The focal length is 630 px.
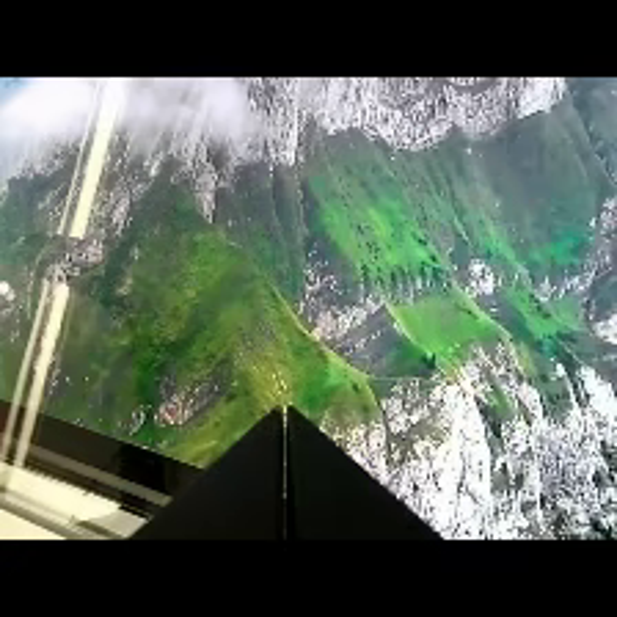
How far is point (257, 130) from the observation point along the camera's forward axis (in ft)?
2.25

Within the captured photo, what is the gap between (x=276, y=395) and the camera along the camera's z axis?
623mm

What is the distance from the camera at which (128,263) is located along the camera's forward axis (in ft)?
2.40

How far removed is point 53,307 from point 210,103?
0.30 meters

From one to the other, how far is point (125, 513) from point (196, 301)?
0.24 meters

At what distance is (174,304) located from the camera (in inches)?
27.30

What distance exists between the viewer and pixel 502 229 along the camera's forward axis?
1.841 feet

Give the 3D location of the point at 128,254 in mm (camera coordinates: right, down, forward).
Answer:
(-162, -102, 732)

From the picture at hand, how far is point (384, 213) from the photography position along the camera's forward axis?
2.001 ft

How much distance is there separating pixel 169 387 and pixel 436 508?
300mm

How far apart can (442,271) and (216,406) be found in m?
0.26

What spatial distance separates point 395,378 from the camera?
1.892 ft

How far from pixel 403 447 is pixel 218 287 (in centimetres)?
25.6

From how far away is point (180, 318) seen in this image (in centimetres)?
68.7

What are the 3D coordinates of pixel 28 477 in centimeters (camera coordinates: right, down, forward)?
(-28.0, 15.9, 74.1)

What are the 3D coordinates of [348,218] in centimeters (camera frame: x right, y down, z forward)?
(8.0, -12.3, 62.5)

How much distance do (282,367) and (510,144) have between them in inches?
11.60

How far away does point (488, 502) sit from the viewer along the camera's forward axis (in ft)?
1.73
